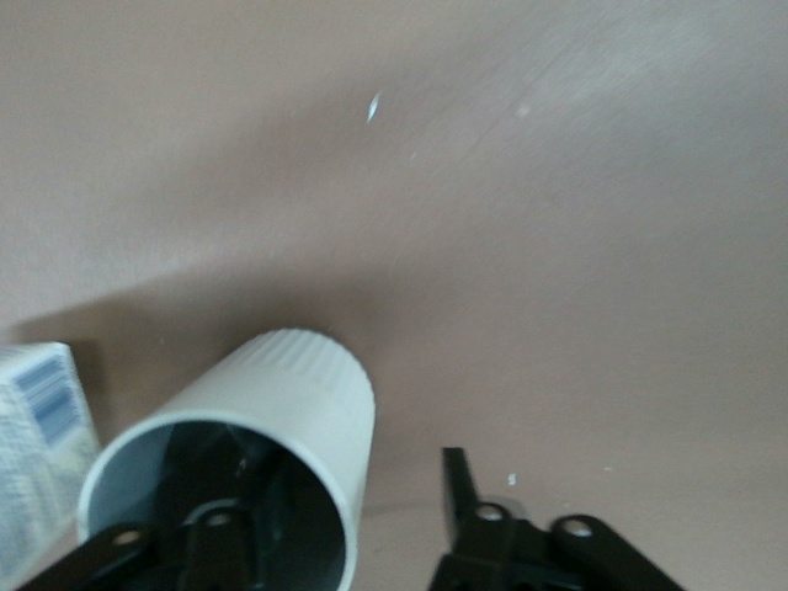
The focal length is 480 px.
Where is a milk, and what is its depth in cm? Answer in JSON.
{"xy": [43, 457], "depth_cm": 19.2}
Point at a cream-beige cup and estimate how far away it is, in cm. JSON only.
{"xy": [288, 394], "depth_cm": 15.9}
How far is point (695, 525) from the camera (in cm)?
23.4
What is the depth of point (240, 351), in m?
0.200
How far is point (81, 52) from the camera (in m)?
0.201
